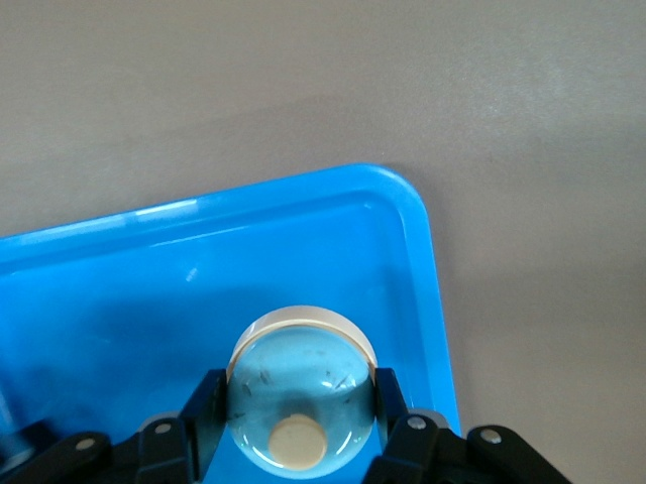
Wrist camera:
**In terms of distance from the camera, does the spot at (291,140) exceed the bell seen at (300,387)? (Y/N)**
Y

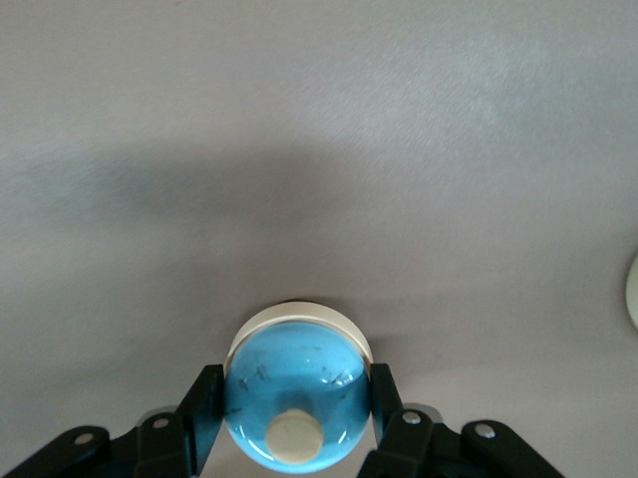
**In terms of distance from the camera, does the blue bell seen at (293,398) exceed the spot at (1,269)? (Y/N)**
N

